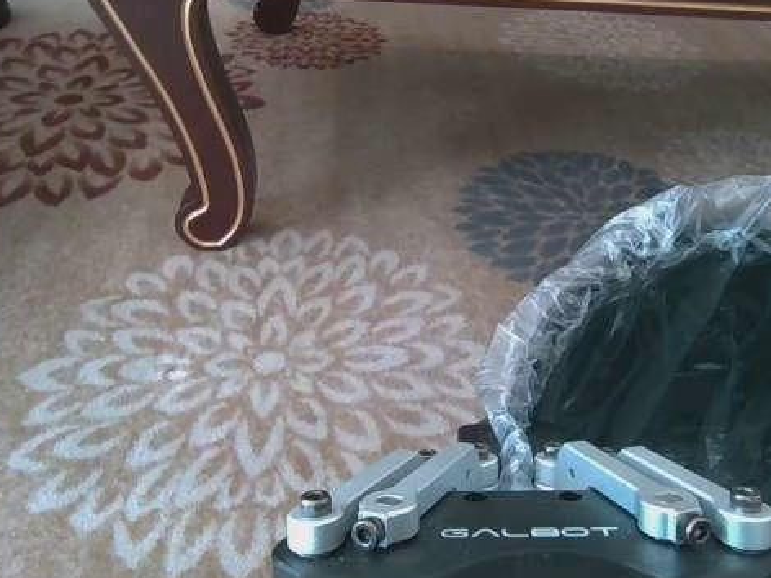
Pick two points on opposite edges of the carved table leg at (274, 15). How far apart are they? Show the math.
True size ≈ 8.3 cm
Edge pixels: (254, 15), (296, 15)
Size in pixels = 296 - 254 = 42 px
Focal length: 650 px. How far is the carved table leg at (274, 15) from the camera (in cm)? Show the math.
Depth = focal length × true size / size in pixels = 650 × 8.3 / 42 = 128.5 cm
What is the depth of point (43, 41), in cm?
116.0
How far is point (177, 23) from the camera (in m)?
0.607
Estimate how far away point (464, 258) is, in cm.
81.4
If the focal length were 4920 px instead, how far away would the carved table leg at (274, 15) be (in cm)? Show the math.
Depth = focal length × true size / size in pixels = 4920 × 8.3 / 42 = 972.3 cm
